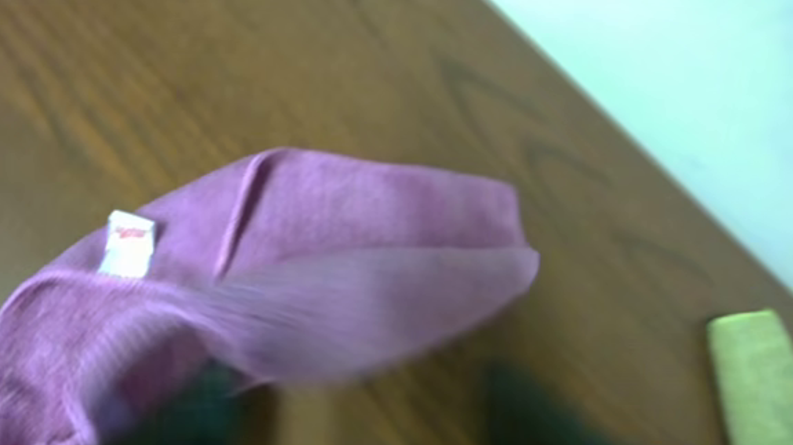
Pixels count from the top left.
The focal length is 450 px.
| the tag aperture needed | 2.3 centimetres |
| length of the tag | 3.2 centimetres |
| the cloth at (749, 342) depth | 35.5 centimetres |
